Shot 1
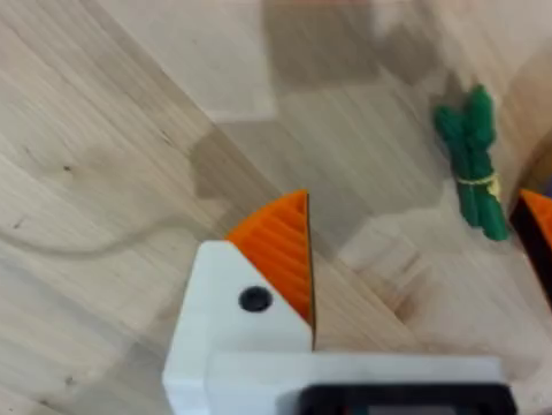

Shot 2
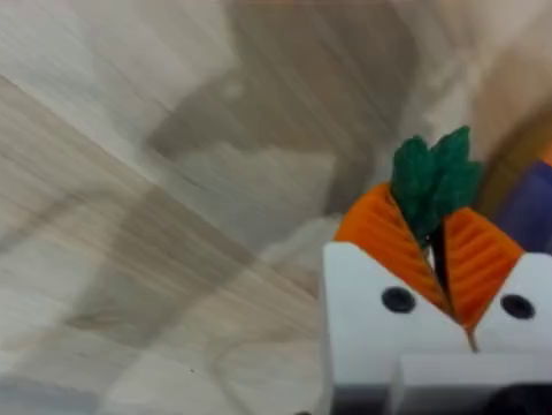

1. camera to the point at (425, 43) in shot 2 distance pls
15 cm
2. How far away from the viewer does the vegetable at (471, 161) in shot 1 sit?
22 cm
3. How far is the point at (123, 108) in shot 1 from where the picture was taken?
19 cm
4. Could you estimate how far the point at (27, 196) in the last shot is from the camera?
14 cm
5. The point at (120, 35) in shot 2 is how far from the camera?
12 cm
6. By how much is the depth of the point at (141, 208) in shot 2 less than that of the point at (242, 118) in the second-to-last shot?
4 cm
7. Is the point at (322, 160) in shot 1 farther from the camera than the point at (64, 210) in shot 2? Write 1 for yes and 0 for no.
1
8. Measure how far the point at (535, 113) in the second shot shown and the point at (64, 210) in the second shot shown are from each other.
20 cm
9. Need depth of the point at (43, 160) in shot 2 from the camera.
14 cm
